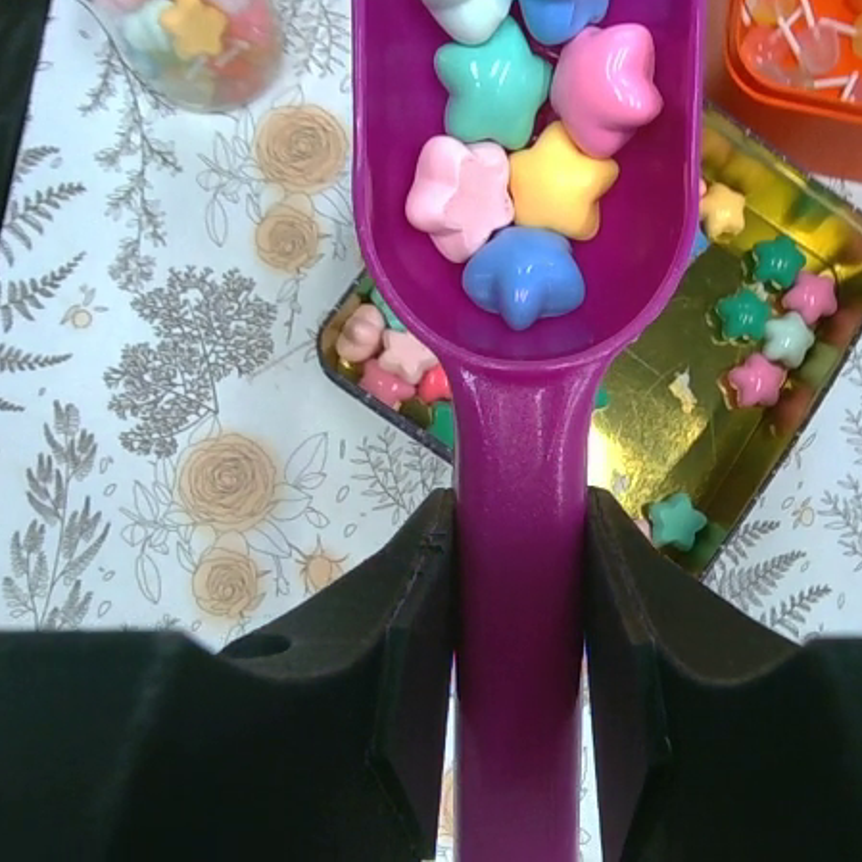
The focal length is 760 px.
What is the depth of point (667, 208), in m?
0.13
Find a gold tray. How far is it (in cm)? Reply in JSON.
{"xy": [659, 444], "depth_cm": 32.9}
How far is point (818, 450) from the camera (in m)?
0.34
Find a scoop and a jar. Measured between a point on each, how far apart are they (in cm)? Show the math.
Scoop: pixel (523, 386), depth ≈ 12.2 cm
Jar: pixel (181, 6), depth ≈ 26.0 cm
Offset across the image ≈ 18.2 cm
Depth offset = 26.0 - 12.2 = 13.8 cm
Distance = sqrt(offset across the image^2 + depth offset^2) = sqrt(18.2^2 + 13.8^2) = 22.8 cm
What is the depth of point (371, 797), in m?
0.06
